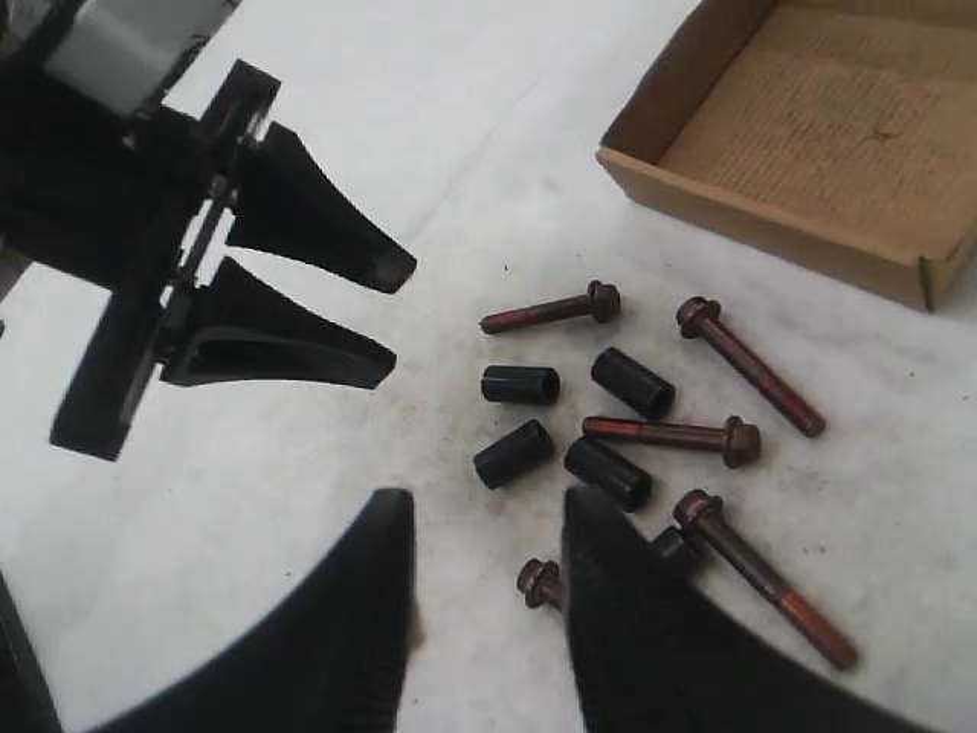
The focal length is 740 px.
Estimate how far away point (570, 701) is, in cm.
28.7
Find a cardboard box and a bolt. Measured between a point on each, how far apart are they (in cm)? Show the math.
Cardboard box: pixel (802, 129), depth ~ 34.2 cm
Bolt: pixel (699, 313), depth ~ 31.4 cm
Offset across the image ~ 10.0 cm
Depth offset = 34.2 - 31.4 = 2.8 cm
Straight-line distance = sqrt(offset across the image**2 + depth offset**2) = sqrt(10.0**2 + 2.8**2) = 10.4 cm
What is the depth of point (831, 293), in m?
0.304
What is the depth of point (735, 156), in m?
0.353
